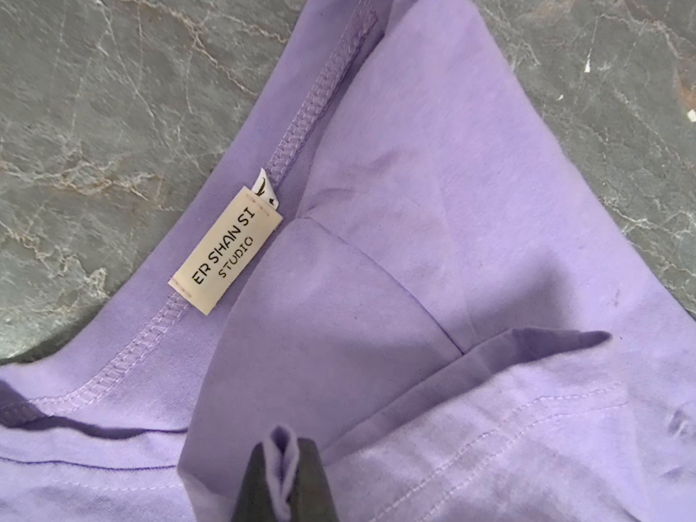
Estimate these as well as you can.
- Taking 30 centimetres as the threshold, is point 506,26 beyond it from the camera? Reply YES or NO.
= NO
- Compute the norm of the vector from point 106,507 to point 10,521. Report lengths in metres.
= 0.028
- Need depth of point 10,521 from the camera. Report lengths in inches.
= 4.6
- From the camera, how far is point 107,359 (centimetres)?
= 12.4
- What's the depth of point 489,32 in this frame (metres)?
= 0.151
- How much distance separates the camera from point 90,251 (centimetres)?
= 12.1
